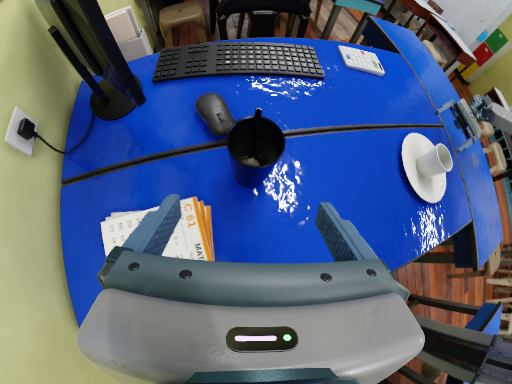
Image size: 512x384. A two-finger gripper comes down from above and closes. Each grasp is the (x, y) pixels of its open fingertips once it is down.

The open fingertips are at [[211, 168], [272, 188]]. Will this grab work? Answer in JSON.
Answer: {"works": false, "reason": "slips"}

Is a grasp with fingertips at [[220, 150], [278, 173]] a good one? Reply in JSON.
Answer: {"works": true}

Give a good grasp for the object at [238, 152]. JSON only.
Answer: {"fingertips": [[224, 148], [282, 159]]}

